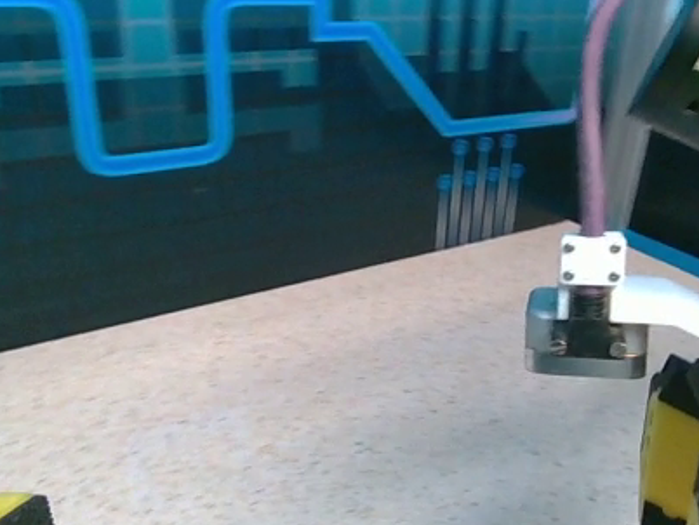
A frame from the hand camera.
From where the picture was taken, the spot at (644, 499) is about 28.3 cm away.
The spot at (0, 139) and the spot at (698, 409) are 51.9 cm apart.
Along the camera's viewing axis, the spot at (160, 454) is 47.7 cm out.
The estimated depth of the spot at (698, 409) from the camera is 26.9 cm.
For the spot at (406, 110) versus the spot at (0, 139), closer to the camera is the spot at (0, 139).
Given the spot at (379, 320) and the spot at (480, 172), the farther one from the lens is the spot at (480, 172).
